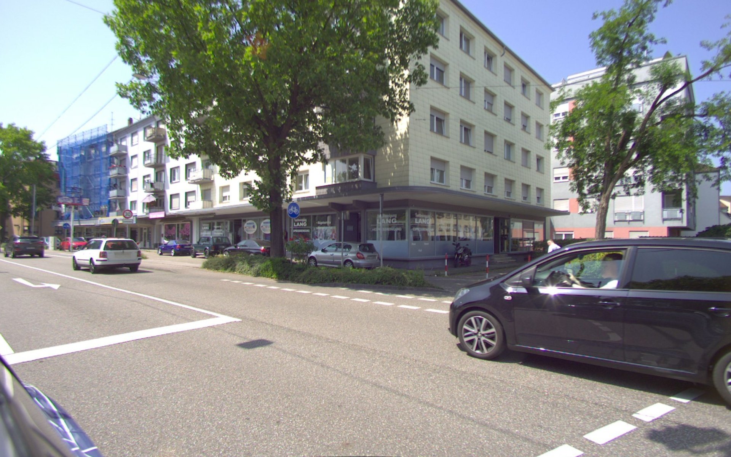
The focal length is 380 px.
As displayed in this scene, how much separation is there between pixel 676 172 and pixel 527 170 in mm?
11077

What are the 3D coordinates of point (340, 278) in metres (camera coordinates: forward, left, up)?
(12.52, 0.65, -1.66)

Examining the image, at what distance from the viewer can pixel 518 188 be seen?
29815mm

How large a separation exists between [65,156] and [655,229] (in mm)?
77717

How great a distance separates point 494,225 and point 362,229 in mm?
10474

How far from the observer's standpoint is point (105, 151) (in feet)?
178

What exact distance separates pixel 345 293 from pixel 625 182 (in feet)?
67.4

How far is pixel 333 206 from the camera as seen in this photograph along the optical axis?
73.4 feet

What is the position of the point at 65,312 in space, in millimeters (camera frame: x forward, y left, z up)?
(7985, 6187, -1736)

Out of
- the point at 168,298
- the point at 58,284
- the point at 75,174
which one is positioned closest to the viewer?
the point at 168,298

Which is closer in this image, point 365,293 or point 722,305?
point 722,305

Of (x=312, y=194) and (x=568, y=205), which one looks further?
(x=568, y=205)

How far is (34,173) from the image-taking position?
61.6 m

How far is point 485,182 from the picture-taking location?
26297 millimetres

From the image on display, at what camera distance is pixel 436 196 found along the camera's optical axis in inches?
709

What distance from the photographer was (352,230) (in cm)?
2306

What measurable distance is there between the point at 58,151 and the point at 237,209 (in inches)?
2003

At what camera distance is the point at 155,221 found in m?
38.3

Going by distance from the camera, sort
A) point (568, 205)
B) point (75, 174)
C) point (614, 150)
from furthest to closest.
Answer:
point (75, 174) > point (568, 205) > point (614, 150)

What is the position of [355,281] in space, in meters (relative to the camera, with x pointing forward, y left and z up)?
(12.26, 0.15, -1.69)

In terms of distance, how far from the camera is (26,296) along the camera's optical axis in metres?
10.4

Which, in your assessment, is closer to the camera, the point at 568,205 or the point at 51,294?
the point at 51,294

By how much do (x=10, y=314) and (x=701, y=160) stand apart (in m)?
26.4
